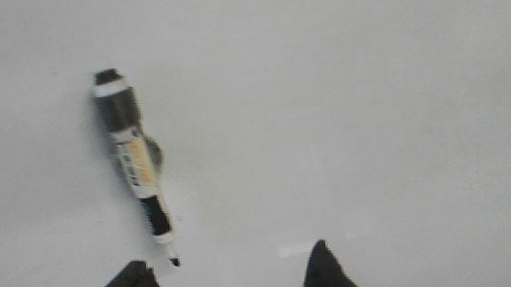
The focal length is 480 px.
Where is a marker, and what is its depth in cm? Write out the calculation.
Pixel: (115, 94)
Endpoints: (123, 174), (153, 164)
Span in pixels = √((153 - 123)² + (174 - 164)²) = 32 px
Physical span ≈ 1.9 cm
Depth = focal length · physical span / span in pixels = 480 · 1.9 / 32 = 28.5 cm
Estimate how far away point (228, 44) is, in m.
0.293
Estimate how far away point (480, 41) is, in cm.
32.2
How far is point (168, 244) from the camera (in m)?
0.313
